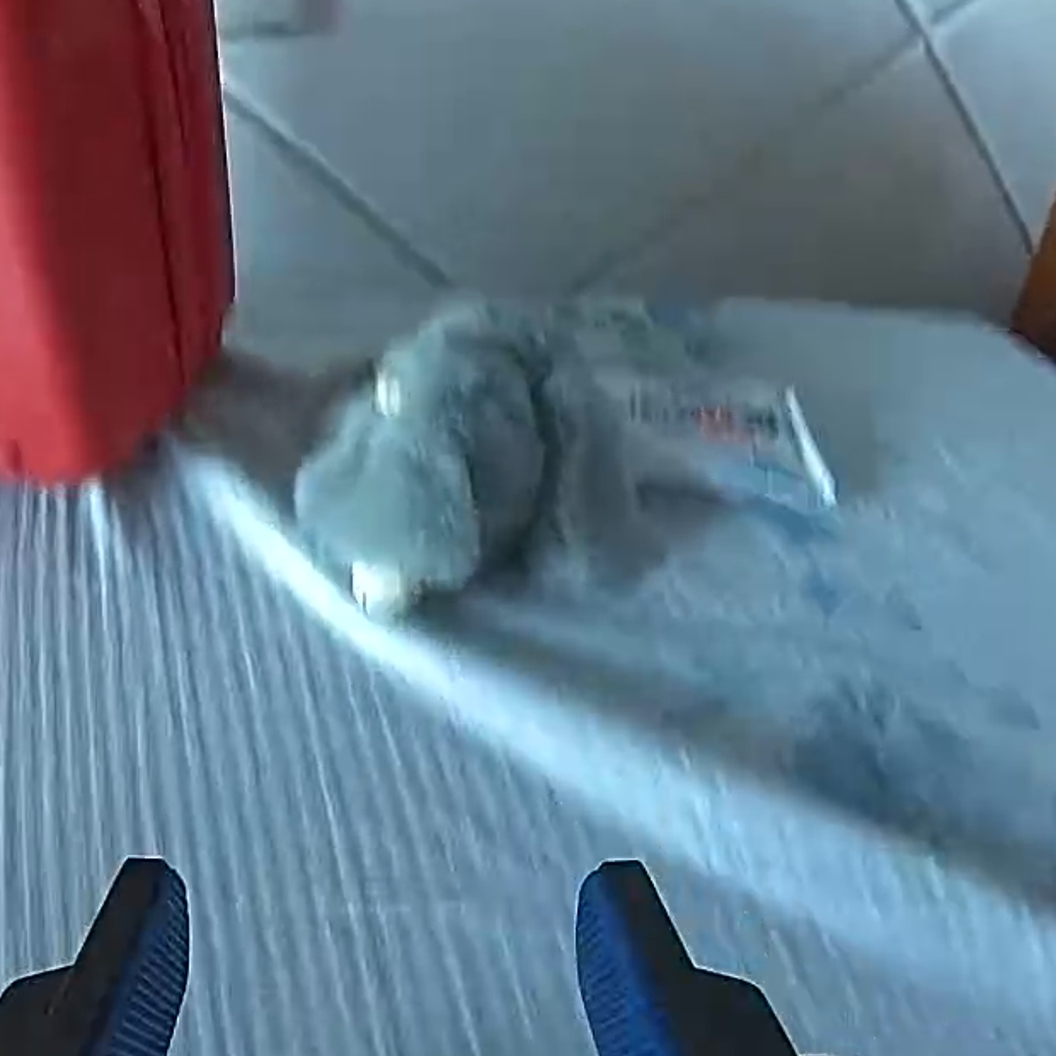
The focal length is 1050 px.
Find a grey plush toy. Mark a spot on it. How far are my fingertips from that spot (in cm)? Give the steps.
Where the fingertips would meet: at (384, 906), depth ≈ 12.9 cm
Grey plush toy: at (472, 453), depth ≈ 39.5 cm
Forward = object depth − fingertip depth = 39.5 − 12.9 = 26.6 cm
Right of the fingertips ≈ 3.6 cm
Down from the fingertips ≈ -9.8 cm
Total distance = √(forward² + right² + down²) = √(26.6² + 3.6² + (-9.8)²) = 28.6 cm
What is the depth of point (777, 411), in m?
0.474
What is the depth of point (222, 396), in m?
0.493
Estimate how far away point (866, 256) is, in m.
0.789
